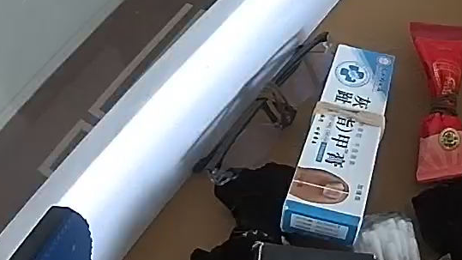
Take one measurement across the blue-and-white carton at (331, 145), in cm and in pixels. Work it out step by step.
True size: about 4.0 cm
Edges: (305, 139), (377, 156)
Size in the image = sqrt((377 - 305)^2 + (156 - 139)^2) = 74 px
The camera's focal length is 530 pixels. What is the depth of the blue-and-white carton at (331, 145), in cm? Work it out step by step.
Depth = focal length * true size / size in the image = 530 * 4.0 / 74 = 28.6 cm
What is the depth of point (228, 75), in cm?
30.1
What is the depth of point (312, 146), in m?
0.28
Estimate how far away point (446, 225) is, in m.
0.27
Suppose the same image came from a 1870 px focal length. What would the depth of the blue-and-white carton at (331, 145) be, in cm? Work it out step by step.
Depth = focal length * true size / size in the image = 1870 * 4.0 / 74 = 101.1 cm
